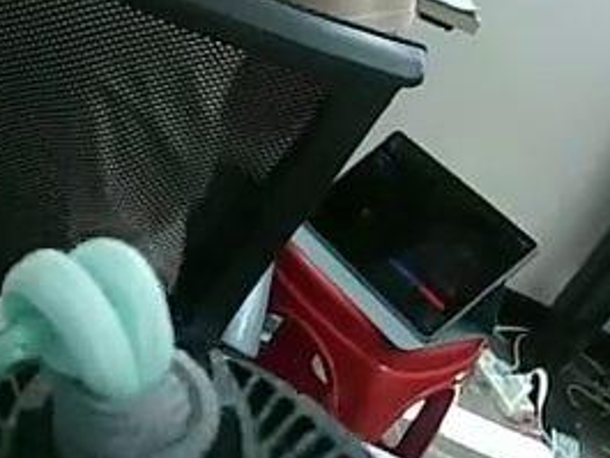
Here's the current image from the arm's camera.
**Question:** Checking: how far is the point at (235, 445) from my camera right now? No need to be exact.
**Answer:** roughly 5 inches

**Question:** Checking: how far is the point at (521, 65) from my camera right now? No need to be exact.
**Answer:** roughly 97 inches

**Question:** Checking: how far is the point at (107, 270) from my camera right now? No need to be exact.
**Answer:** roughly 5 inches

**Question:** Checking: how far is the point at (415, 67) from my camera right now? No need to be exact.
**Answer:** roughly 23 inches

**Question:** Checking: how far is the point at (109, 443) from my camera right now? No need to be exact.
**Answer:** roughly 5 inches

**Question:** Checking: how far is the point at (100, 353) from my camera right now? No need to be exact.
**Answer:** roughly 5 inches

